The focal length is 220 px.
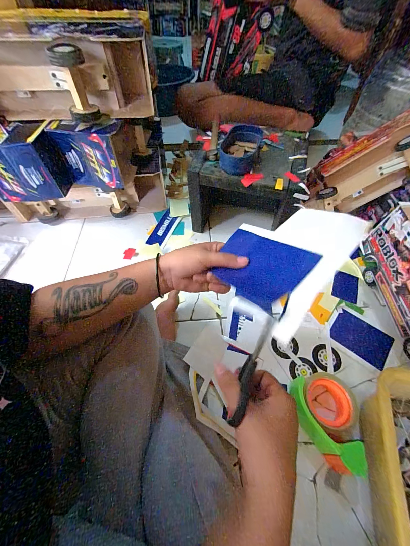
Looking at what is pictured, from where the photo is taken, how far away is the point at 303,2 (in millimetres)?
686

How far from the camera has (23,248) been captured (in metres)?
0.643

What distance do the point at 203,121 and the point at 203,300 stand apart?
2.401 ft

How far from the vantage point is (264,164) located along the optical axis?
0.548 meters

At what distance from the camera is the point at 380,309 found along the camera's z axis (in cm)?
54.0

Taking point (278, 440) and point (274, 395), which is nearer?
point (278, 440)

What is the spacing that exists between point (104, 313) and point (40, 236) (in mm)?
569

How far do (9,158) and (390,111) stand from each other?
3.501 ft

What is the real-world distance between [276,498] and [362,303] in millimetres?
514

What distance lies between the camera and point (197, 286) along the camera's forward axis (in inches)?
12.03

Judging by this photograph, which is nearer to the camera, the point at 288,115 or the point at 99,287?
the point at 99,287

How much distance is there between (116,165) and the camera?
0.542 meters

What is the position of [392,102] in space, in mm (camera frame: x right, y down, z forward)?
(591, -537, 701)

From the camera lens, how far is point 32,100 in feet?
1.691

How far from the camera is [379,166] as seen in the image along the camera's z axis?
0.582 m

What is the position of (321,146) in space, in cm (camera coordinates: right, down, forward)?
(50.4, -55.0, 96.5)

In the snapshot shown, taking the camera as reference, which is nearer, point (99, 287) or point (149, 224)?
point (99, 287)

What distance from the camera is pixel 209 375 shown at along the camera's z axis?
17.91 inches

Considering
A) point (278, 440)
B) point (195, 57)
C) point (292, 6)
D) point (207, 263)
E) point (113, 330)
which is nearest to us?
point (278, 440)

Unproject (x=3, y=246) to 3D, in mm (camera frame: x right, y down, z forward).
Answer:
(-565, -74, 625)

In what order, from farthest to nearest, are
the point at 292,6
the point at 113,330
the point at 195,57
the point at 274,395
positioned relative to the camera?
the point at 195,57 → the point at 292,6 → the point at 113,330 → the point at 274,395

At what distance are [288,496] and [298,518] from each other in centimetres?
27.1

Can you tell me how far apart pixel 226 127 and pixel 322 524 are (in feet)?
2.824
